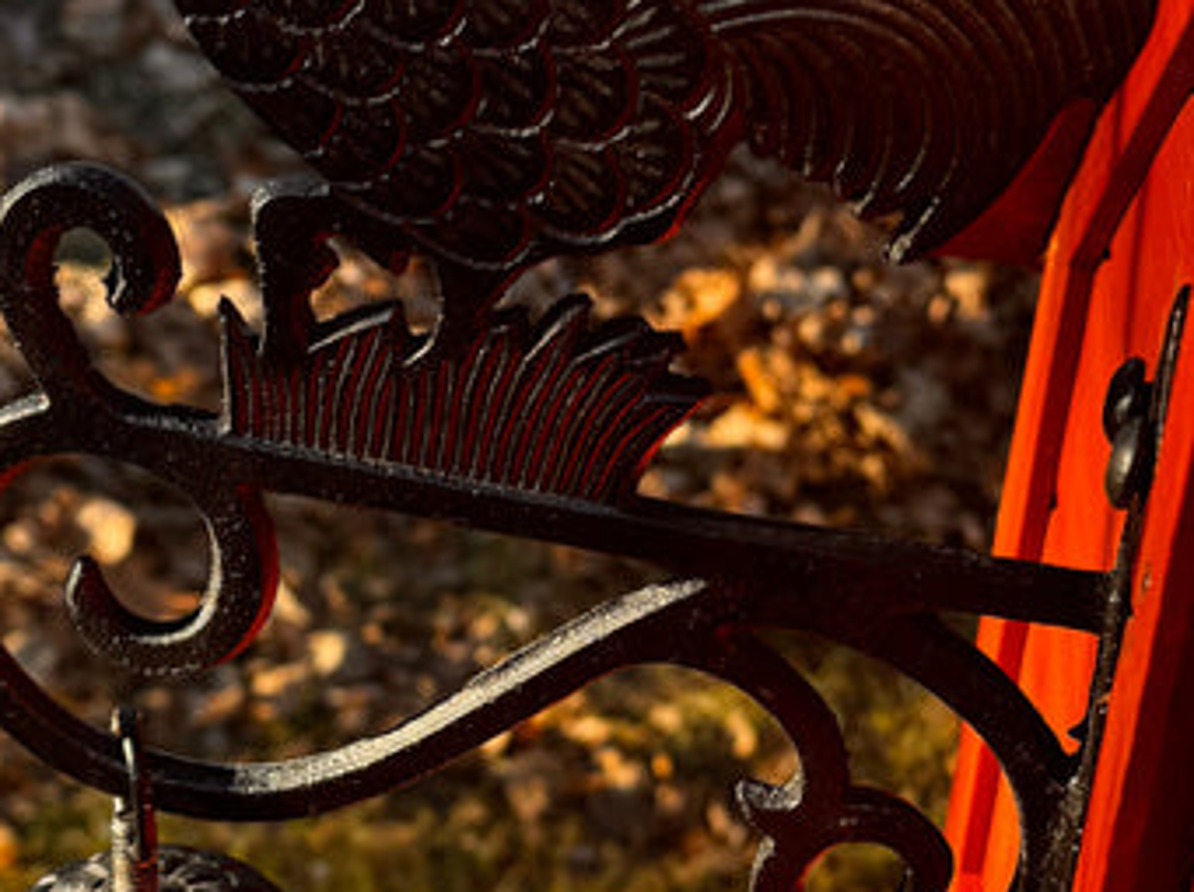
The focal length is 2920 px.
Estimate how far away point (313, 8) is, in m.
0.382
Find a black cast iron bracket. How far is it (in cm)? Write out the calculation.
Location: (519, 480)
Edges: (5, 407), (1087, 764)
Size in pixels = √((1087 - 5)² + (764 - 407)²) = 1139 px
True size ≈ 15.9 cm
Depth = focal length · true size / size in pixels = 2920 · 15.9 / 1139 = 40.8 cm
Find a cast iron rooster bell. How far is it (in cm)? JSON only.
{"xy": [477, 124], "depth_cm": 38.9}
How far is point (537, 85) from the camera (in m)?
0.383
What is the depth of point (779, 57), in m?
0.391
